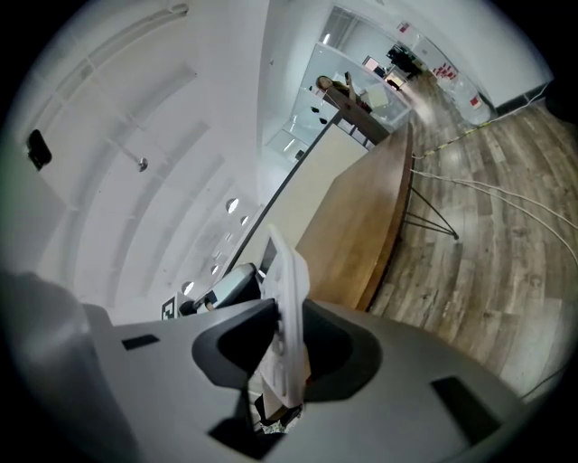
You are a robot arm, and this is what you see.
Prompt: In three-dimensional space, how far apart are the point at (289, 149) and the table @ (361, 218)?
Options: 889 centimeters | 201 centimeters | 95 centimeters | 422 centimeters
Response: 422 centimeters

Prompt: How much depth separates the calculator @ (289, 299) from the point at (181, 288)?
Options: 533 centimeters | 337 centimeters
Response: 337 centimeters

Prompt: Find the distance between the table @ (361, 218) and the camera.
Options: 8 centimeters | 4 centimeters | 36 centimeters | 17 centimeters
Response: 36 centimeters

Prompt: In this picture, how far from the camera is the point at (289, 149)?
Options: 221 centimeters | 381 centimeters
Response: 381 centimeters

